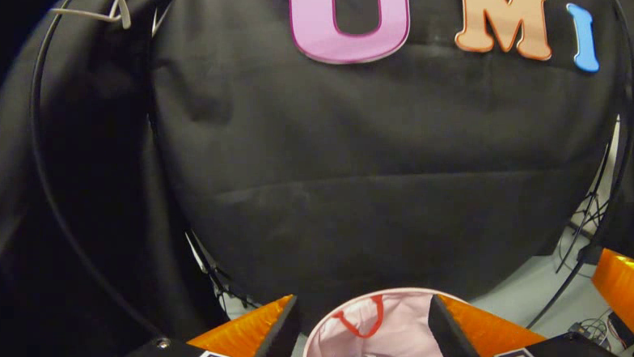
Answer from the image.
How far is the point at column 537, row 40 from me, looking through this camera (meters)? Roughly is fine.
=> Close to 0.37 meters.
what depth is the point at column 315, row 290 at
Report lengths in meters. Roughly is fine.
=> About 0.68 meters from the camera.
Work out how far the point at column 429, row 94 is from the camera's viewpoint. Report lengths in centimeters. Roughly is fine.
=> About 50 centimeters.
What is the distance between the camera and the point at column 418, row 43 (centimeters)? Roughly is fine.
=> Roughly 45 centimeters.
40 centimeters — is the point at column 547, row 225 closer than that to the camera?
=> No
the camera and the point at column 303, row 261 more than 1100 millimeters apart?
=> No
